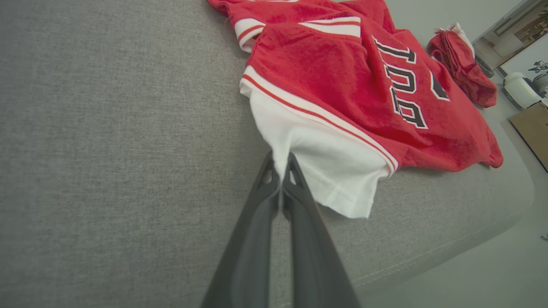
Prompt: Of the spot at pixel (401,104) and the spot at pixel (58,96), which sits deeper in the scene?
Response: spot at pixel (401,104)

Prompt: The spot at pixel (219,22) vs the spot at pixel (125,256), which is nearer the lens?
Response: spot at pixel (125,256)

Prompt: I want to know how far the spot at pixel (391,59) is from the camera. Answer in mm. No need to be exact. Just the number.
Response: 204

